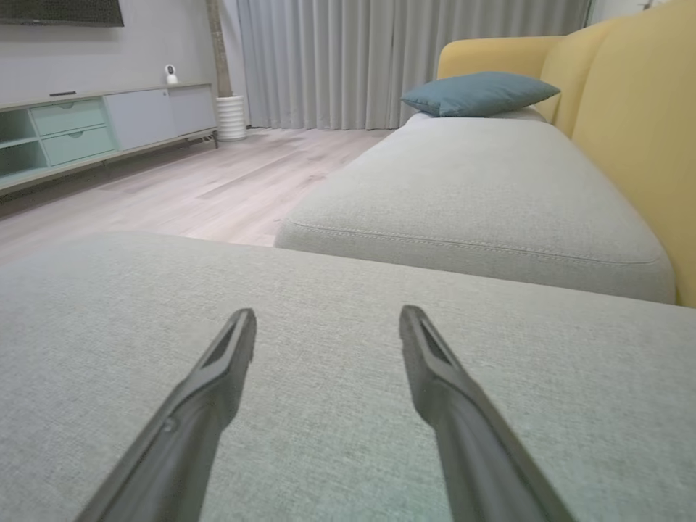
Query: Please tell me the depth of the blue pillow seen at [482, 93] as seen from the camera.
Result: 143.4 centimeters
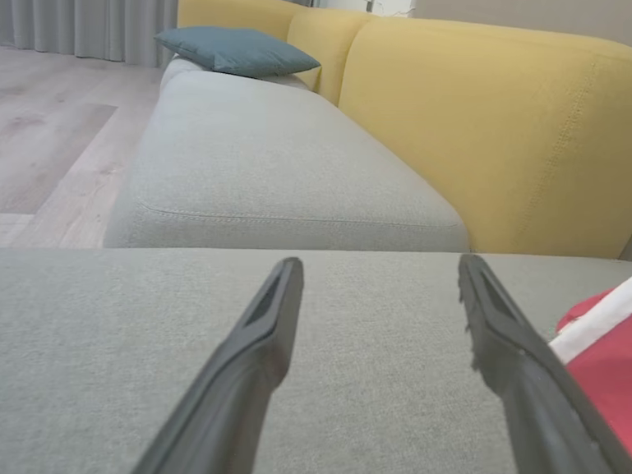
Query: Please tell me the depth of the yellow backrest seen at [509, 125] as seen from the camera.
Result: 65.4 centimeters
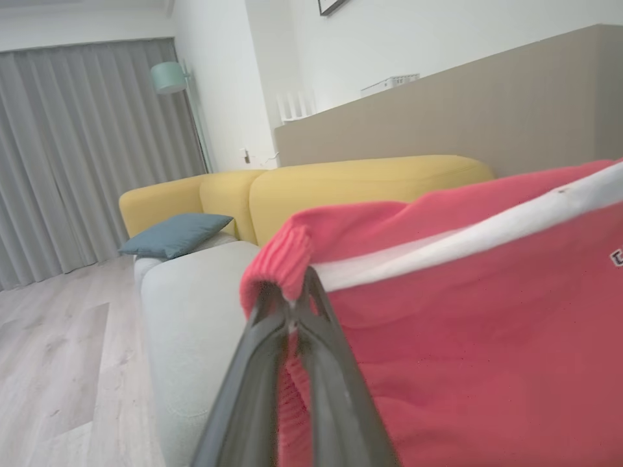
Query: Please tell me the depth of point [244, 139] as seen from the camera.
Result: 227.2 centimeters
